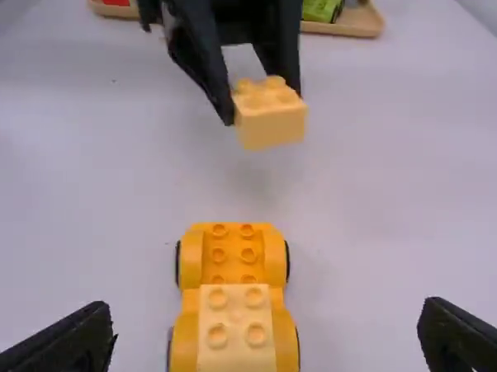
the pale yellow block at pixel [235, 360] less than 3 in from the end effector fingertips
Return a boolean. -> true
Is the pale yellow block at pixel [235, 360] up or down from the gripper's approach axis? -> down
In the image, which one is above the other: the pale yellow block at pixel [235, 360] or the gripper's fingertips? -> the gripper's fingertips
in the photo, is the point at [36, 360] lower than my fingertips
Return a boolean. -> true
